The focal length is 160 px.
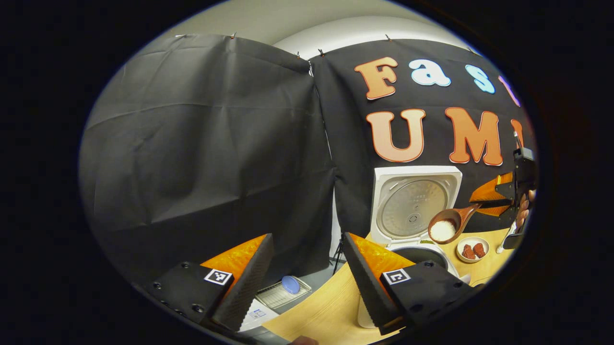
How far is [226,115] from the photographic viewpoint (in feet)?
1.578

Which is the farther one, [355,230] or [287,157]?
[355,230]

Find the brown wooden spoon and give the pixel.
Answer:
(453, 223)

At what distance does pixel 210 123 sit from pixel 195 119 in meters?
0.063

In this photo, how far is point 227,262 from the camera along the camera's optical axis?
3.28 inches

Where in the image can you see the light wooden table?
[331, 306]

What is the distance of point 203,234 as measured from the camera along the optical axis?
1.344 feet

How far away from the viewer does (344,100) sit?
2.998ft

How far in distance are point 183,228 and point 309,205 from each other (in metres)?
0.691

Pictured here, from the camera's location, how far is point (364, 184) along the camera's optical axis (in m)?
0.971

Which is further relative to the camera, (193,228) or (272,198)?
(272,198)

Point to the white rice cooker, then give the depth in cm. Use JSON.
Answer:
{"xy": [412, 230], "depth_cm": 34.4}

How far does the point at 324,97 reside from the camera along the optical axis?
3.209 ft

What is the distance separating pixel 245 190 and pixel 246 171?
82 millimetres

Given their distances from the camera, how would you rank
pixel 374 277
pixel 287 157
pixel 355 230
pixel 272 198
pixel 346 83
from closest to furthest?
pixel 374 277
pixel 272 198
pixel 287 157
pixel 346 83
pixel 355 230

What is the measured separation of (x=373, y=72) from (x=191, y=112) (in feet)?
3.293

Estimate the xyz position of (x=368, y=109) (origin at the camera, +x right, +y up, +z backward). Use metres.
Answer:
(0.375, 0.447, -0.806)

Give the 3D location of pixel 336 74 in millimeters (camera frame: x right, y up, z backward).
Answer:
(220, 841, -887)

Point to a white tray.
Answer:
(275,295)

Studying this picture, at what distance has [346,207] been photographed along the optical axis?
3.550 feet

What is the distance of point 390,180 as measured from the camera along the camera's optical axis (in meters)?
0.311
